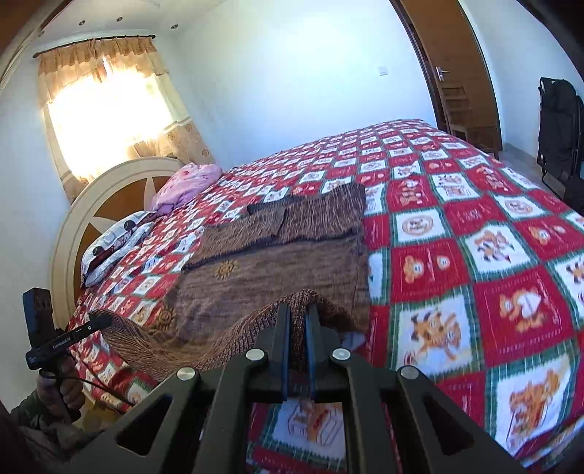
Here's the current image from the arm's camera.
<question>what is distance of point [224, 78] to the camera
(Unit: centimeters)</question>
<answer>approx. 199.3cm</answer>
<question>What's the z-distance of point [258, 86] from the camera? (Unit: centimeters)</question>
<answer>approx. 200.6cm</answer>
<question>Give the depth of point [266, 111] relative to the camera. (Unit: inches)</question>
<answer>approx. 85.6in</answer>
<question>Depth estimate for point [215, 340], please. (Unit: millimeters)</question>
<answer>approx. 281mm</answer>
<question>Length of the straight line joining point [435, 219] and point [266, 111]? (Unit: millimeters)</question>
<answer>approx. 2482mm</answer>
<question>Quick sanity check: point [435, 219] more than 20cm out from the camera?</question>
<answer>yes</answer>
